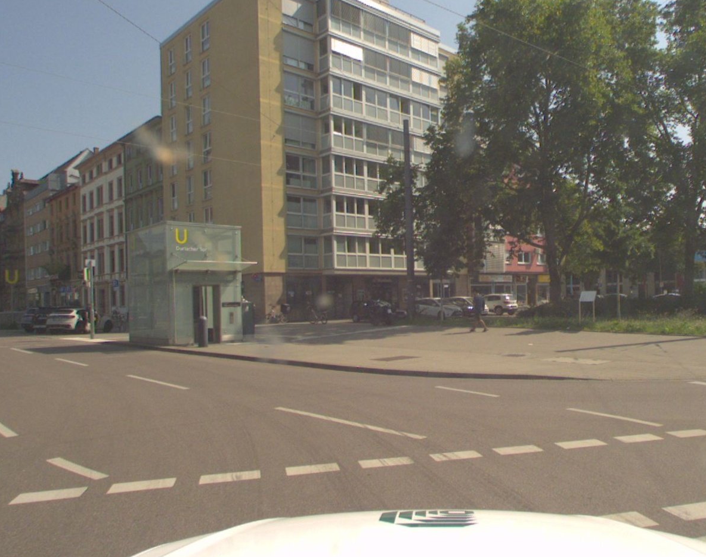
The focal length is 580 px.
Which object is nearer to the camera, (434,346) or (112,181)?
(434,346)

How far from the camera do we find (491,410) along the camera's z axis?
7.34m

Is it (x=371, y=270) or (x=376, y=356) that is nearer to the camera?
(x=376, y=356)

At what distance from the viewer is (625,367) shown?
11.3 meters

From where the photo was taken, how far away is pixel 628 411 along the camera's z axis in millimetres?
6850

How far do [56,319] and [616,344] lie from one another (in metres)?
30.1

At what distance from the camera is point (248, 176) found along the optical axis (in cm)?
3913

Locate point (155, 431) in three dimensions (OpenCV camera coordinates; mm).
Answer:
(-2185, 1704, 6793)

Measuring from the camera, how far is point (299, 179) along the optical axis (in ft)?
131

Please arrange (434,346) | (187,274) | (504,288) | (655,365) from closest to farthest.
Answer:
(655,365) < (434,346) < (187,274) < (504,288)

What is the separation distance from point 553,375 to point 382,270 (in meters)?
31.7

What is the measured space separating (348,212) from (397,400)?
32.6 m

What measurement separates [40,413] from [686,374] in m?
10.6

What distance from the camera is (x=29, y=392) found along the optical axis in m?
10.4

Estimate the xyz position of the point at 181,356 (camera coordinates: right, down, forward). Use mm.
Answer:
(-4668, 2146, 16678)

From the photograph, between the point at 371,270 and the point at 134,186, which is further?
the point at 134,186

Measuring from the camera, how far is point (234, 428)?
682 centimetres

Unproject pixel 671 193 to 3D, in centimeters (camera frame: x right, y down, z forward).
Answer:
(1958, -516, 3359)

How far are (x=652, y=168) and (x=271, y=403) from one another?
28.5m

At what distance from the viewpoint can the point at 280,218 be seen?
3848 centimetres

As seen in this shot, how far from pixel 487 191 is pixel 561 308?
8866mm

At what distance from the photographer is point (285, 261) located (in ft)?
127

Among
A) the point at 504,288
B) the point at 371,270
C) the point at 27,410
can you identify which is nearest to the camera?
the point at 27,410
